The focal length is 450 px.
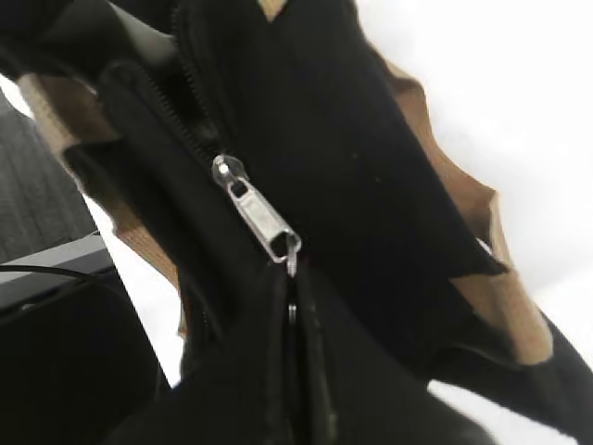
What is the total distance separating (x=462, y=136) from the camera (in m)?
0.295

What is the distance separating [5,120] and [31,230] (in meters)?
0.351

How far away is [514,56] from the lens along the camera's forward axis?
0.982 ft

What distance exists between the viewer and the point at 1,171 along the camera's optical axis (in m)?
1.340

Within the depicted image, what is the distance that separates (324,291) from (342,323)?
14 millimetres

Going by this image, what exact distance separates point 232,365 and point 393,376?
0.084 feet

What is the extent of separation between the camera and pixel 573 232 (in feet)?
0.919

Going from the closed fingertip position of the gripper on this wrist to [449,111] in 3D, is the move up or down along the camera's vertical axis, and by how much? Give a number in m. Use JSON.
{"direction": "up", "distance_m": 0.087}

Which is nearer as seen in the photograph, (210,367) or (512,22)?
(210,367)

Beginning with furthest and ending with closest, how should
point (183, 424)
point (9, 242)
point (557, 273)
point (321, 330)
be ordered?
point (9, 242) → point (557, 273) → point (321, 330) → point (183, 424)

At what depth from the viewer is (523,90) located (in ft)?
0.970

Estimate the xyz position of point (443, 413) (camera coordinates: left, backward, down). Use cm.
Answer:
(-1.9, -6.1, 2.8)

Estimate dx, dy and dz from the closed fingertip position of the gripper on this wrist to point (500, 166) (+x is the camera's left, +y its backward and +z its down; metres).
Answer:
(-0.129, -0.169, -0.050)

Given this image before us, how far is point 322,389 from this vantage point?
67 millimetres

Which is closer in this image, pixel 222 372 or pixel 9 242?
pixel 222 372

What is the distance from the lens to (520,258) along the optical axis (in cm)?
28.1

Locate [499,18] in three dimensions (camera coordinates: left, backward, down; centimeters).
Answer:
(-13.4, -30.4, -12.5)

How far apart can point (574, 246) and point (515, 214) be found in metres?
0.038

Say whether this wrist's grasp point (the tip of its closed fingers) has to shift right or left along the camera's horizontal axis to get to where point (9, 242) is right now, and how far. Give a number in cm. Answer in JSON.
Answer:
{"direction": "left", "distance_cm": 81.9}

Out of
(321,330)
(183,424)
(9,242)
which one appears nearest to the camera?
(183,424)

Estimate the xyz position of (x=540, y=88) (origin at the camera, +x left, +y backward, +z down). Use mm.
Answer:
(-156, -295, -75)

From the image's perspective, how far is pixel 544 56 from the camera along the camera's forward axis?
11.71 inches

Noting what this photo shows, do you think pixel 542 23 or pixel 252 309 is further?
pixel 542 23

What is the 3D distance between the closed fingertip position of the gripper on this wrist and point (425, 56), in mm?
240

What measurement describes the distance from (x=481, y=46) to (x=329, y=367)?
0.947 feet

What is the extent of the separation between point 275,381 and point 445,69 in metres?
0.280

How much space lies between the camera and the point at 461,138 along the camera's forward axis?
295mm
